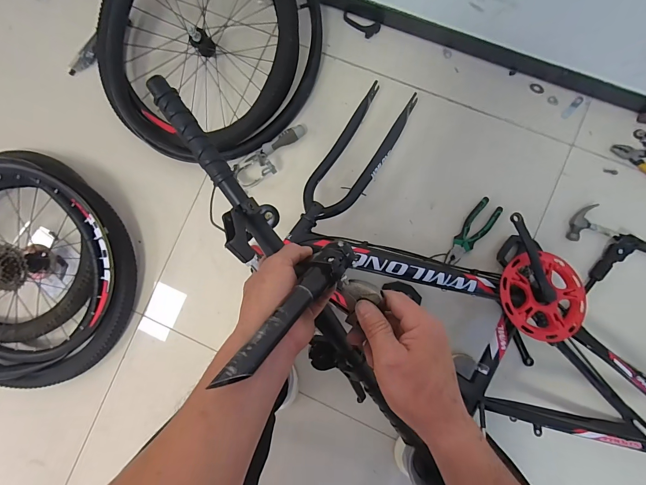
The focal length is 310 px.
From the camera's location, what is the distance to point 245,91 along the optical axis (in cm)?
79.0

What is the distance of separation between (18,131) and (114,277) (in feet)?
2.13

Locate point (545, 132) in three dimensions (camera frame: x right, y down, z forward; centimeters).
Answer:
(51.9, -25.7, 72.0)

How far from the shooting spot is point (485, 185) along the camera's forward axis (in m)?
0.72

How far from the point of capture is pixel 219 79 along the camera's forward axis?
0.77 m

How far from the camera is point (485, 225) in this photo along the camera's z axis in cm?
71.6

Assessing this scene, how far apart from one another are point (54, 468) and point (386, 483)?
821mm

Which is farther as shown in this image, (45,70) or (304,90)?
(45,70)

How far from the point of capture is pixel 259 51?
0.80 m

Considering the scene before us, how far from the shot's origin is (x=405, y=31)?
77.1 centimetres

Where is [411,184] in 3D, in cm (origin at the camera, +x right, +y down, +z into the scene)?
(21.5, -13.9, 75.0)

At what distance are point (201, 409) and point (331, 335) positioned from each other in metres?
0.20

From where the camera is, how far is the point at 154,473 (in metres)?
0.21

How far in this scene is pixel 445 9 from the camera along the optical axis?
694 millimetres

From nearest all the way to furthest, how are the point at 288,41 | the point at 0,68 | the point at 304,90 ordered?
the point at 288,41 → the point at 304,90 → the point at 0,68

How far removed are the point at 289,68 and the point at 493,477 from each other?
0.79 meters

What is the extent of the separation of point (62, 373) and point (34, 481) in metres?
0.25

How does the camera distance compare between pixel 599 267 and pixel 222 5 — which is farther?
pixel 222 5

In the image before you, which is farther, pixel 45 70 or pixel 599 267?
pixel 45 70

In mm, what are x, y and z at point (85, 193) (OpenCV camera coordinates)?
(-548, -113, 711)

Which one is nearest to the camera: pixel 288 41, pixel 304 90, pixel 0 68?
pixel 288 41

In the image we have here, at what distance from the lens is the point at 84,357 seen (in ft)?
2.46

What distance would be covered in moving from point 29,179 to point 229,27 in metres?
0.58
